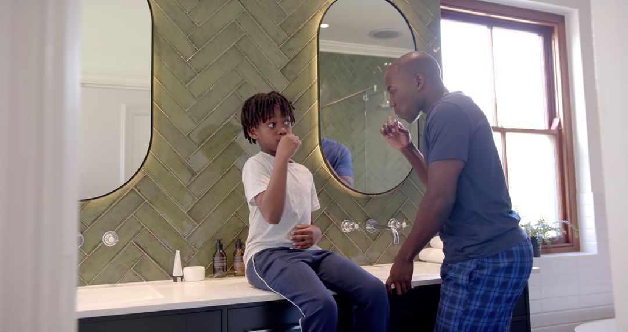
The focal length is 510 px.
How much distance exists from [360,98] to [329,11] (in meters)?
0.46

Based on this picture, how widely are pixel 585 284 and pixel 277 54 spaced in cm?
236

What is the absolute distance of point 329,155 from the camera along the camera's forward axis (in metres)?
2.48

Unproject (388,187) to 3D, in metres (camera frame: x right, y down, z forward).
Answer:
(0.38, 0.11, 2.61)

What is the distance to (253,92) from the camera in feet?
7.62

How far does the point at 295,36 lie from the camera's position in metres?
2.45

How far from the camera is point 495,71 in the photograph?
3.30 meters

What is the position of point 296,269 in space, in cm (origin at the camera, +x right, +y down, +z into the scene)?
(-6, 34, 166)

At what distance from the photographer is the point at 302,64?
8.04 ft

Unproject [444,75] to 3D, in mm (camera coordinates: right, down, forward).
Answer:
(787, -545, 3045)

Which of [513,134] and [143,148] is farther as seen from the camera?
[513,134]

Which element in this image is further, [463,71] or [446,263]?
[463,71]

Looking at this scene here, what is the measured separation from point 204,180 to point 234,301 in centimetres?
72

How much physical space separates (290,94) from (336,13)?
0.51 meters

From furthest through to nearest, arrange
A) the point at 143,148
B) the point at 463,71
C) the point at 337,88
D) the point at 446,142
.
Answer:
the point at 463,71 → the point at 337,88 → the point at 143,148 → the point at 446,142

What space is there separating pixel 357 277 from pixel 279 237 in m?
0.33

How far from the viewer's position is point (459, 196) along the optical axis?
64.4 inches

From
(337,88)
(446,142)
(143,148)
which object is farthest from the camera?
(337,88)

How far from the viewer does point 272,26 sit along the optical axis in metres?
2.40

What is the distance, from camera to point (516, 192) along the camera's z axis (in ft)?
10.7

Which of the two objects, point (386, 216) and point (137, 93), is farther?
point (386, 216)

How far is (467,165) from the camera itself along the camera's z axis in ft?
5.32

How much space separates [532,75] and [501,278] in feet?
7.46
